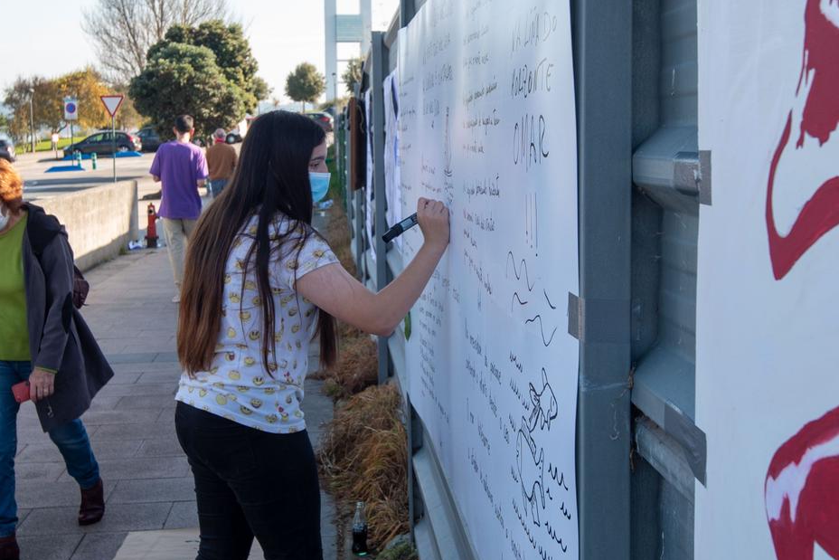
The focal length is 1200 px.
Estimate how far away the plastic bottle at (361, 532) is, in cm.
533.2
